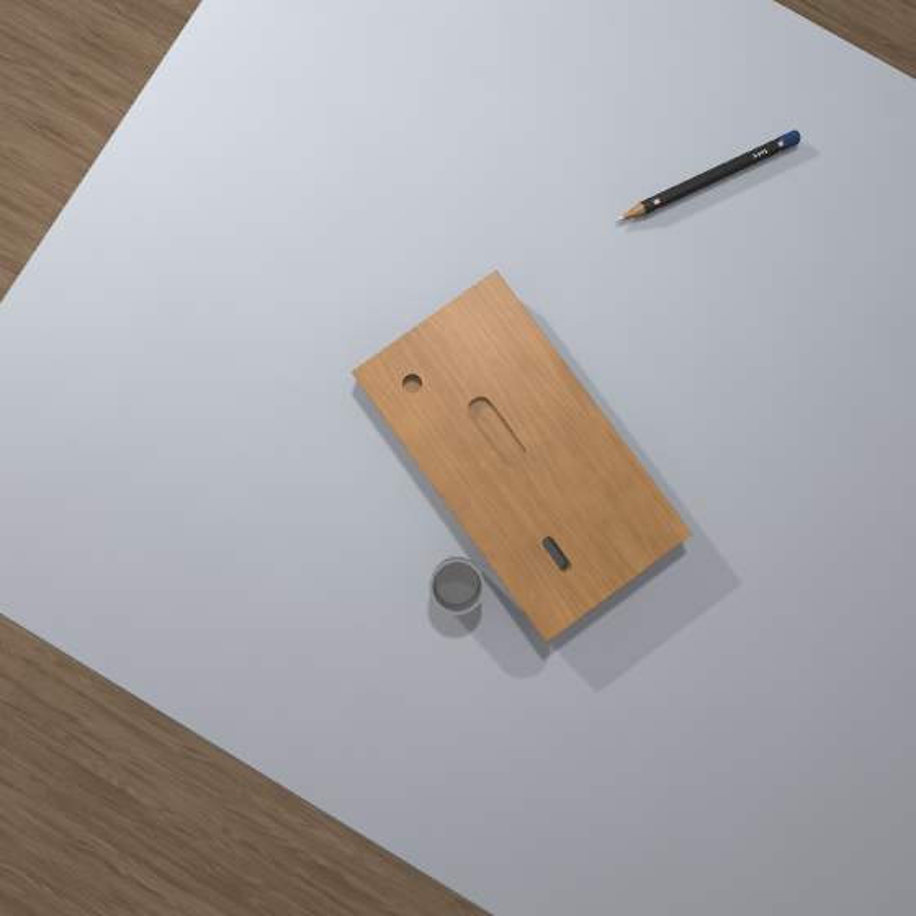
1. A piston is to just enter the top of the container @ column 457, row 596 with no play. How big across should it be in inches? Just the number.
1.1
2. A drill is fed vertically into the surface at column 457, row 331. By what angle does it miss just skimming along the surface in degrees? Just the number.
90
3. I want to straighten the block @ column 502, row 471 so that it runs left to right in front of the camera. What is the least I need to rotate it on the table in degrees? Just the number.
54
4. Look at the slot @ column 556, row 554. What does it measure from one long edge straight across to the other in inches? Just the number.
0.3
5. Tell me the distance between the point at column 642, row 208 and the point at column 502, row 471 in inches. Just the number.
7.8
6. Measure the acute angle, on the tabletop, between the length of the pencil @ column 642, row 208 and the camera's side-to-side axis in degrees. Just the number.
26
